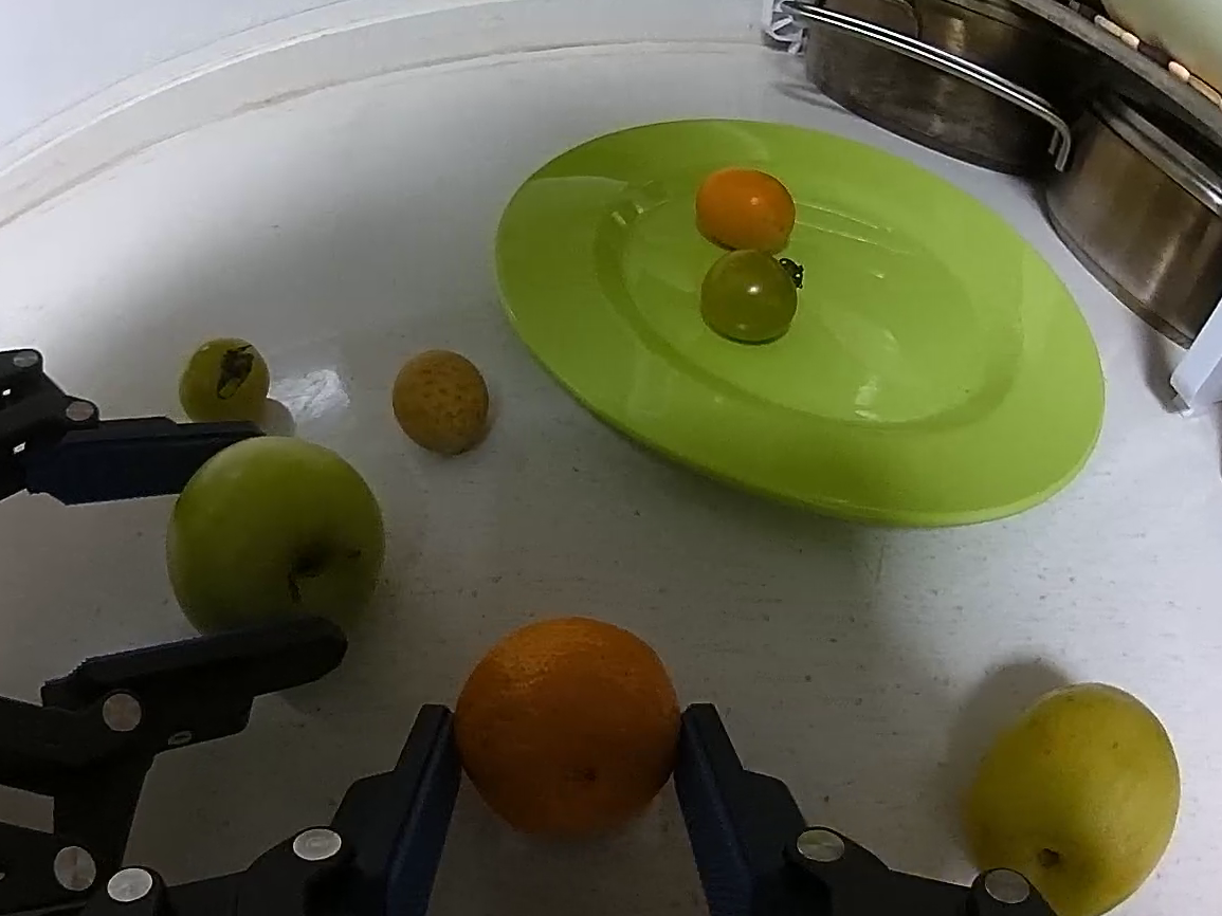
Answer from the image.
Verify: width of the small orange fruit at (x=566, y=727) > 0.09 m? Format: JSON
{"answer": false}
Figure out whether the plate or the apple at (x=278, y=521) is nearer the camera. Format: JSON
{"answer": "apple"}
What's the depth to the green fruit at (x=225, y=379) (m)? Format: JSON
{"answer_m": 0.169}
